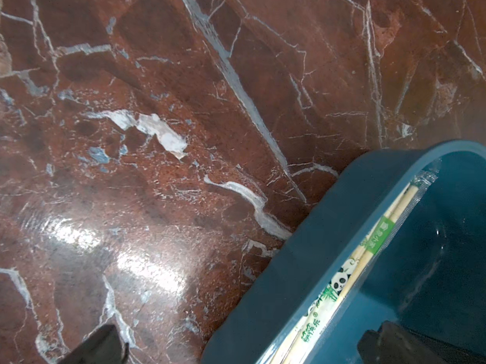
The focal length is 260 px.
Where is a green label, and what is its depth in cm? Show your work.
Location: (386, 228)
Opposite edges: (369, 252), (388, 219)
Span in pixels = √((388 - 369)² + (252 - 219)²) = 38 px
Actual span ≈ 2.7 cm
Distance = focal length · actual span / span in pixels = 260 · 2.7 / 38 = 18.5 cm
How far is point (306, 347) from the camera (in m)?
0.204
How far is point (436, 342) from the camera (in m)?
0.174
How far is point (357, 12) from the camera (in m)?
0.173
